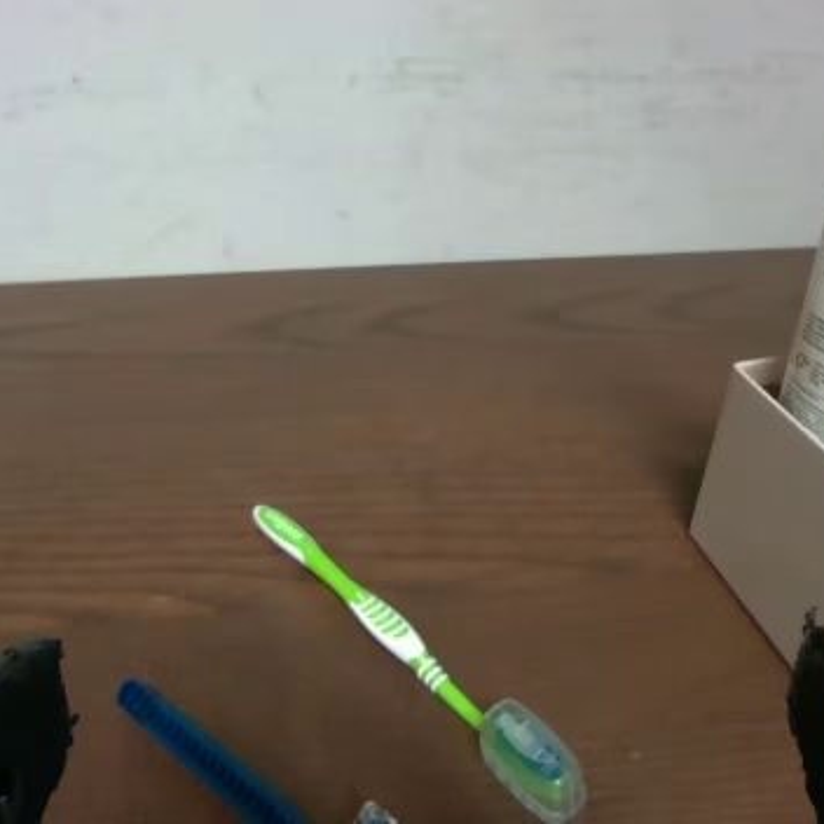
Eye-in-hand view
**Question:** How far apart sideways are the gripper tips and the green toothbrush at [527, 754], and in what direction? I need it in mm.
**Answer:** 36 millimeters right

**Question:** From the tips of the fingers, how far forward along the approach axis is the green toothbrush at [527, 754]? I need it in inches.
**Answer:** 3.7 inches

